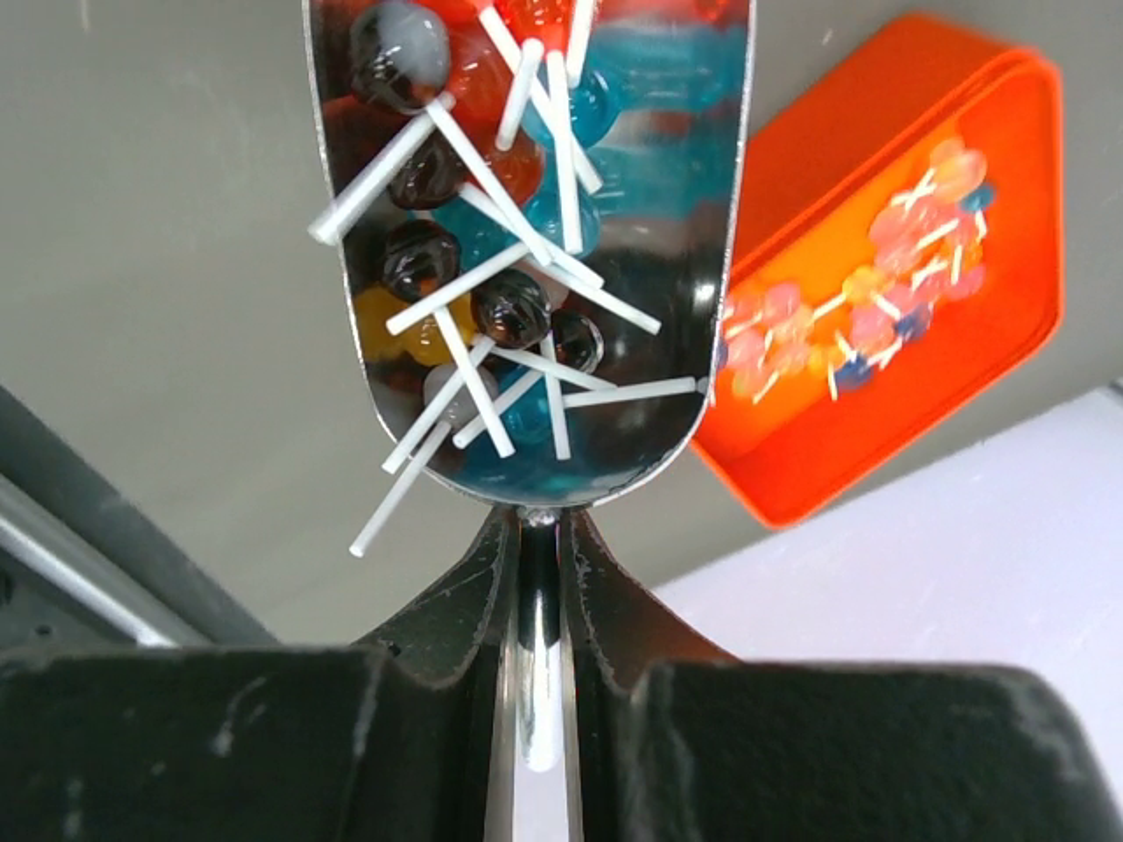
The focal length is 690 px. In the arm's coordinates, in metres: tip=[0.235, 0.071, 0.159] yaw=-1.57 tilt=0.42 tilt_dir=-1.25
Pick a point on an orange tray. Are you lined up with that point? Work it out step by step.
Orange tray: at (930, 79)
Going straight down, the gripper lands at: (390, 224)
Offset right in the image ≈ 0.188 m
Offset up in the image ≈ 0.045 m
Image right, in the arm's axes = (cos(yaw), sin(yaw)) = (cos(-1.57), sin(-1.57)) = (0.001, -1.000)
Image up, in the arm's axes = (-sin(yaw), cos(yaw)) = (1.000, 0.001)
Move = offset right × image right + offset up × image up = 0.188 × (0.001, -1.000) + 0.045 × (1.000, 0.001) = (0.045, -0.188) m
Target = tip + move = (0.235, 0.071) + (0.045, -0.188) = (0.280, -0.117) m
Distance to move = √(0.045² + (-0.188)²) = 0.193 m
Lined up (within 0.02 m)? 0.193 ≥ 0.02, so no
